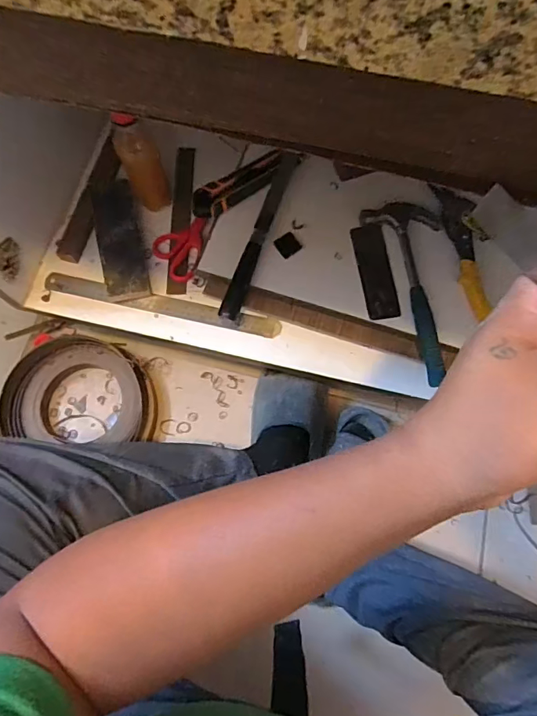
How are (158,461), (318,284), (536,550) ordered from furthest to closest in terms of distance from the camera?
1. (536,550)
2. (318,284)
3. (158,461)

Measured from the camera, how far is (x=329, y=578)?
0.230m

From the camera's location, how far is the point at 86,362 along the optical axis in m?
0.783

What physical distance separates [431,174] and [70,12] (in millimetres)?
167

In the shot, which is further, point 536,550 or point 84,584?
point 536,550

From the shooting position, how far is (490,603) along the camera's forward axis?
508mm

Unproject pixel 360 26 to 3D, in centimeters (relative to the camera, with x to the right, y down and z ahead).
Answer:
(2.7, -9.7, 13.6)

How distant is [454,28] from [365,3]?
0.085 feet

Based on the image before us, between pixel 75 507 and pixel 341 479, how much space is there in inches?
13.72

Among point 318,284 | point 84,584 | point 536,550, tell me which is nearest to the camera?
point 84,584

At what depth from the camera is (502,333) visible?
20.7 cm

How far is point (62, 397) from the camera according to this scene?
780 millimetres

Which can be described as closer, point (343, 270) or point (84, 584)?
point (84, 584)

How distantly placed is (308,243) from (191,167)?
25.6cm

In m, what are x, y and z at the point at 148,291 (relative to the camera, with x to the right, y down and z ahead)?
(-0.172, -0.095, 0.664)

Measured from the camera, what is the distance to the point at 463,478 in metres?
0.201

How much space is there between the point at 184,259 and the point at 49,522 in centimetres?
39.3

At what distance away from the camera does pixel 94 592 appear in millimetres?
232

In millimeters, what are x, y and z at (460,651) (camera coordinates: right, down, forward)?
(198, 301, 476)

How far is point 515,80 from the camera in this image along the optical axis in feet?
0.457

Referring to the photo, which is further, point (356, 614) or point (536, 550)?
point (536, 550)

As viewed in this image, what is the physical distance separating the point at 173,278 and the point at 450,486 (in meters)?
0.545

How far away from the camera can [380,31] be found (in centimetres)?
13.6
